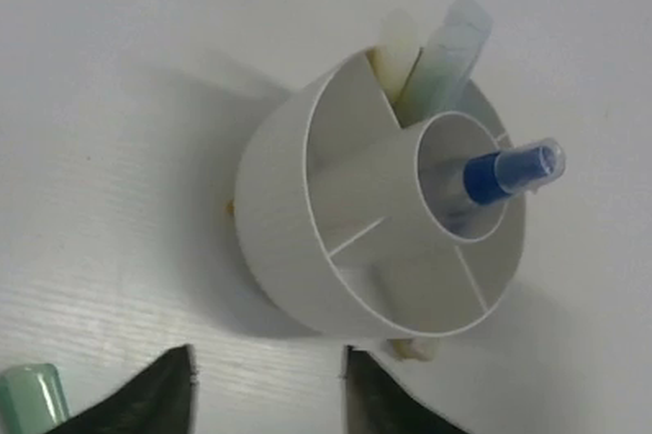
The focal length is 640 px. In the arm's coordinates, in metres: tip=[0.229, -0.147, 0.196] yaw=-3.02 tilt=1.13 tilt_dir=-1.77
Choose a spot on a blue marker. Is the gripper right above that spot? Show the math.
Blue marker: pixel (461, 185)
Going straight down, the gripper lands at: (59, 380)
Offset right in the image ≈ 0.149 m
Offset up in the image ≈ 0.089 m
Image right, in the arm's axes = (cos(yaw), sin(yaw)) = (cos(-3.02), sin(-3.02)) = (-0.993, -0.121)
Image up, in the arm's axes = (-sin(yaw), cos(yaw)) = (0.121, -0.993)
Move = offset right × image right + offset up × image up = 0.149 × (-0.993, -0.121) + 0.089 × (0.121, -0.993) = (-0.137, -0.106) m
New position = tip + move = (0.229, -0.147) + (-0.137, -0.106) = (0.092, -0.253) m
Distance to move = √((-0.137)² + (-0.106)²) = 0.173 m
Lined up (within 0.02 m)? 0.173 ≥ 0.02, so no
